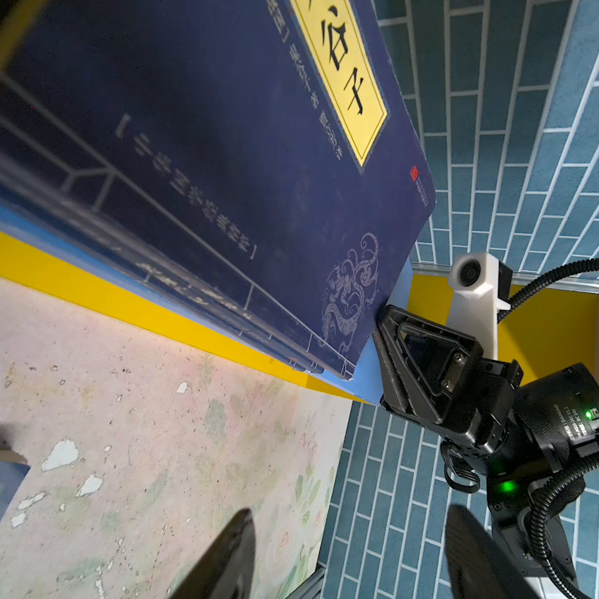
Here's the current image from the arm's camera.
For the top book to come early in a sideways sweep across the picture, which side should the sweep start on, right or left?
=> left
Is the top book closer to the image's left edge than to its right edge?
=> yes
